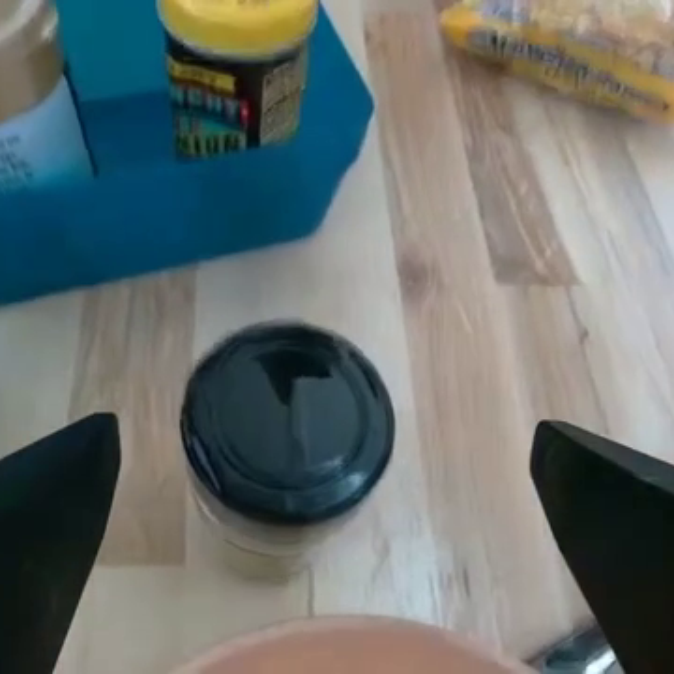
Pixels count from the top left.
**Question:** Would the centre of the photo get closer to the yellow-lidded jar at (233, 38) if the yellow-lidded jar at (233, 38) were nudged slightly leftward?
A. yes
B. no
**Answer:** B.

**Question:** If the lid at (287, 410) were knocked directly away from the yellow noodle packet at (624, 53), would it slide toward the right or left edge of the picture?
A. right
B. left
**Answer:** B.

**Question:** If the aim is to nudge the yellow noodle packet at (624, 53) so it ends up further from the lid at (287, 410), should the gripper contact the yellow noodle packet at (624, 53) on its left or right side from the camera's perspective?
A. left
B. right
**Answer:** A.

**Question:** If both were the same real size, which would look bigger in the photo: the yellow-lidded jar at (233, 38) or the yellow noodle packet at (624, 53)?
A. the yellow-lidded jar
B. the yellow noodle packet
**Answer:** A.

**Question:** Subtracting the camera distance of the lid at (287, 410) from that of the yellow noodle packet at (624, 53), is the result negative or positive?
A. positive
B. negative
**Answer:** A.

